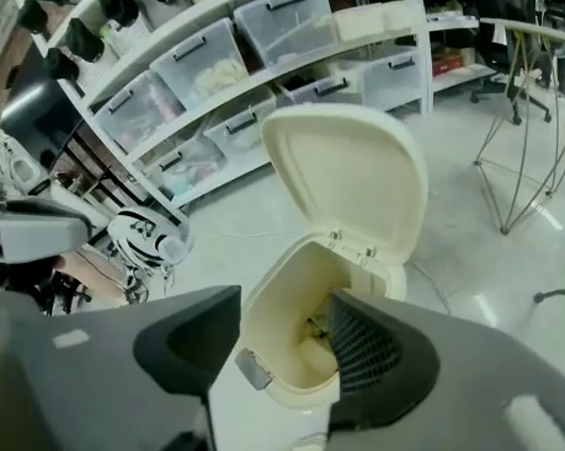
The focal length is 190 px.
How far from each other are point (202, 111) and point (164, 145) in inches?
14.45

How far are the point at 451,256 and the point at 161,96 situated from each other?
1.481 meters

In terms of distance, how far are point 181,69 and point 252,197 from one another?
0.806 m

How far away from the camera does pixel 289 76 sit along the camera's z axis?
1007 millimetres

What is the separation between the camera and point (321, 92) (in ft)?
2.382

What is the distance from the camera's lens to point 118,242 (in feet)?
2.861

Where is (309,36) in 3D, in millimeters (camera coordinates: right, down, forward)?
(117, -835, 562)

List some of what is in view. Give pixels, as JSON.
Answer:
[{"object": "bin", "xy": [294, 290]}]

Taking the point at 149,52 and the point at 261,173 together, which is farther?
the point at 261,173

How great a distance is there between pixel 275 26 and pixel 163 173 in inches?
40.74

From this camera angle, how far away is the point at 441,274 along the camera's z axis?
1.732 feet

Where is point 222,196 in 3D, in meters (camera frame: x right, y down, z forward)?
(-0.440, -0.208, 1.296)

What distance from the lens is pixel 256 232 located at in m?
0.985

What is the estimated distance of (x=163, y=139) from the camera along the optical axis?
852mm

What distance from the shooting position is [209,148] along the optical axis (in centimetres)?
103.7

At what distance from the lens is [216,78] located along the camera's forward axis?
2.249 feet

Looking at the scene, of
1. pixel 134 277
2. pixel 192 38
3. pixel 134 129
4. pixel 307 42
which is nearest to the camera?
pixel 192 38

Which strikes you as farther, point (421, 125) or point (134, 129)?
point (421, 125)
